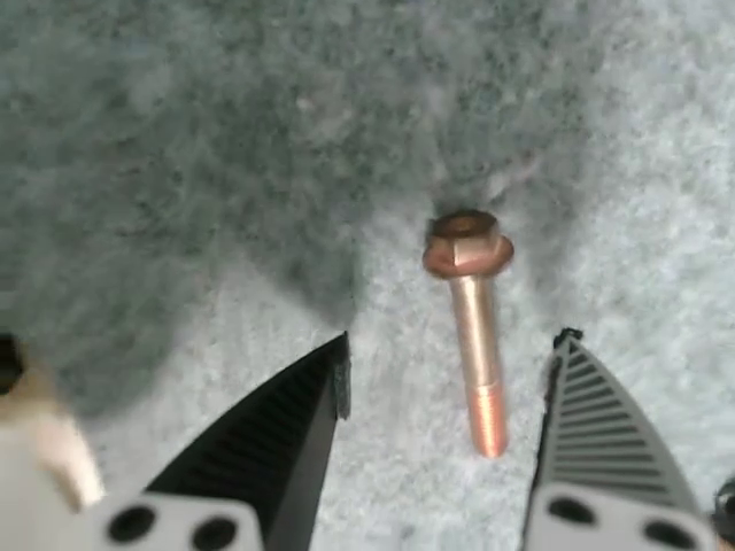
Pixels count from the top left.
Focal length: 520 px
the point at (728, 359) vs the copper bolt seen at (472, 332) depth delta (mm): 39
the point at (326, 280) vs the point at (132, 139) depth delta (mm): 20
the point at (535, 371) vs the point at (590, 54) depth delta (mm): 32
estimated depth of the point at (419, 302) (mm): 131
